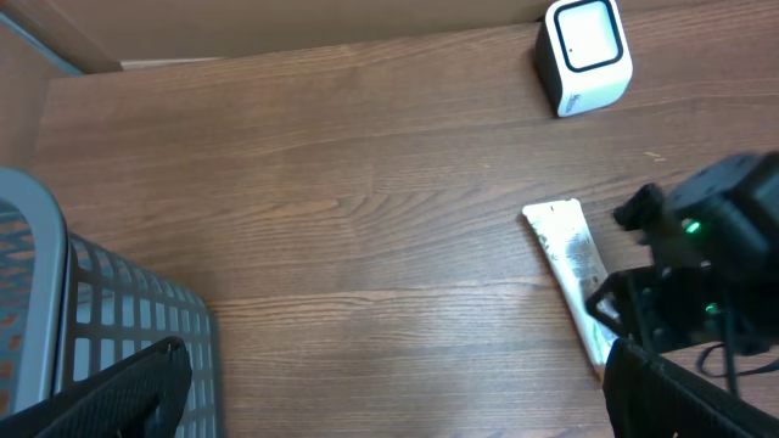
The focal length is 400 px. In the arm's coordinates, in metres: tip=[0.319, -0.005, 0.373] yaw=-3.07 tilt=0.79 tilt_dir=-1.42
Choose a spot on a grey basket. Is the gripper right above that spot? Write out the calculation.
Grey basket: pixel (90, 308)
Spot straight below the gripper: (415, 357)
Error right in the picture ≈ -0.220 m
Error up in the picture ≈ 0.028 m
Picture right, in the arm's axes = (cos(yaw), sin(yaw)) = (cos(-3.07), sin(-3.07)) = (-0.997, -0.072)
Picture up, in the arm's axes = (-sin(yaw), cos(yaw)) = (0.072, -0.997)
Move = error right · picture right + error up · picture up = -0.220 · (-0.997, -0.072) + 0.028 · (0.072, -0.997) = (0.221, -0.012) m
Goal = tip + move = (0.319, -0.005) + (0.221, -0.012) = (0.540, -0.017) m
Length of the move = √(0.221² + (-0.012)²) = 0.221 m
Lined up (within 0.02 m)? 0.221 ≥ 0.02, so no
